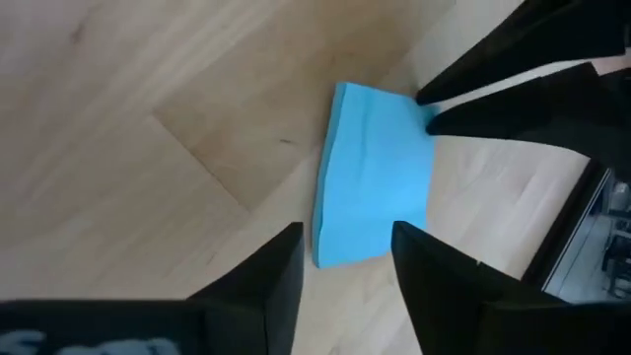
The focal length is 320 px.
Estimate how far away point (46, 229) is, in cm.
7.9
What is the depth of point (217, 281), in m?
0.065
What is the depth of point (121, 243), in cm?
9.1
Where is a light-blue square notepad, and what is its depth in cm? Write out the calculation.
Position in the image: (378, 153)
Edge pixels: (365, 258), (384, 92)
Apparent size = √((384 − 365)² + (258 − 92)²) = 167 px
Actual size ≈ 7.8 cm
Distance = focal length × actual size / apparent size = 320 × 7.8 / 167 = 14.9 cm
